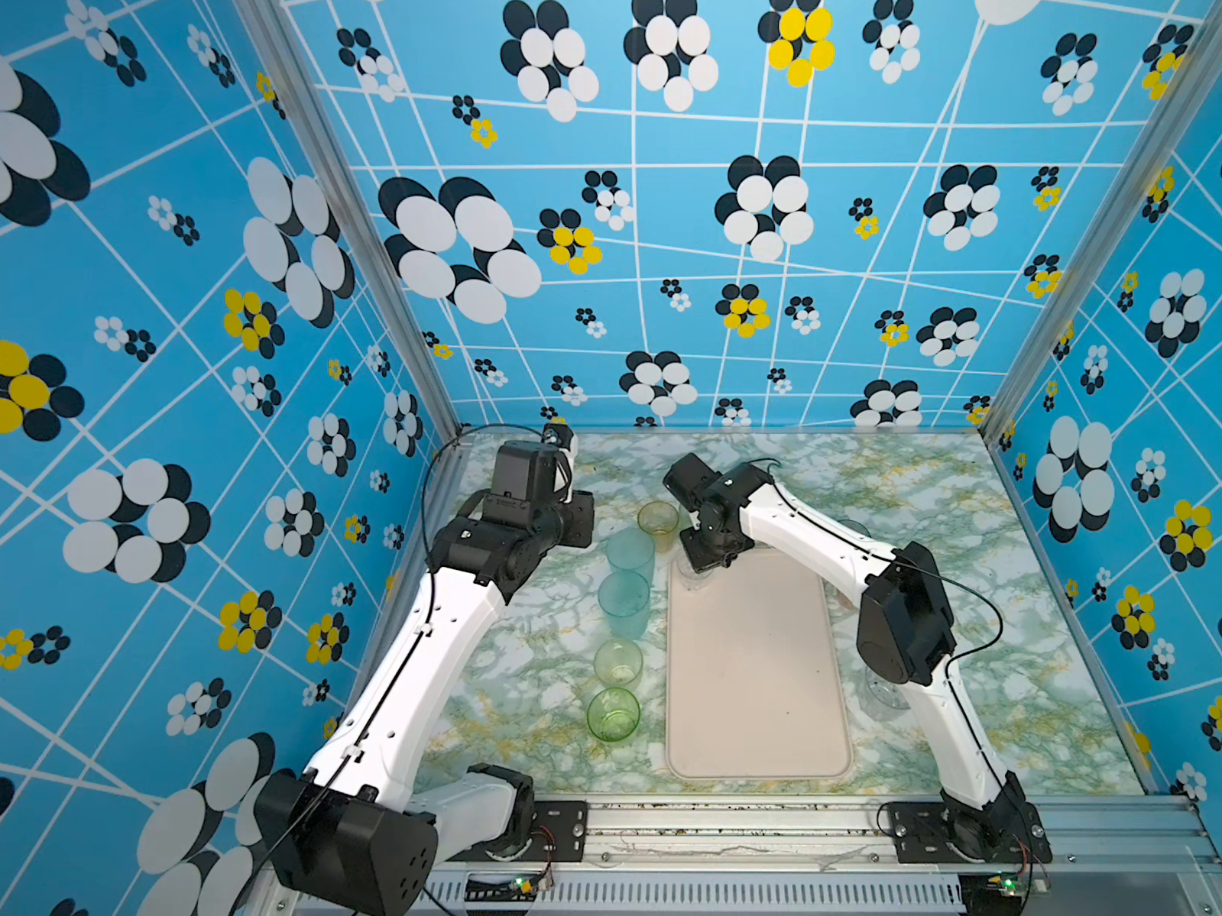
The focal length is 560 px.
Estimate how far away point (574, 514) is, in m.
0.684
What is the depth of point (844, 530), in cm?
61.5
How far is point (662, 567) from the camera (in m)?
1.016
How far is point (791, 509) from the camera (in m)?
0.646
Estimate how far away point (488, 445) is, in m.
1.203
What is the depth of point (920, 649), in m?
0.575
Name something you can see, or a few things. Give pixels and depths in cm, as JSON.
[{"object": "pale green plastic cup", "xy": [617, 662], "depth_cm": 89.7}, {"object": "bright green plastic cup", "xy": [613, 714], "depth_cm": 85.3}]
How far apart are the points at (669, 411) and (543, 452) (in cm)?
68.3
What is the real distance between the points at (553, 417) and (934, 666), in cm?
92.9
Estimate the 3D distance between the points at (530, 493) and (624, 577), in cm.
35.2
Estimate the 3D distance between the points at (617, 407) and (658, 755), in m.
0.698
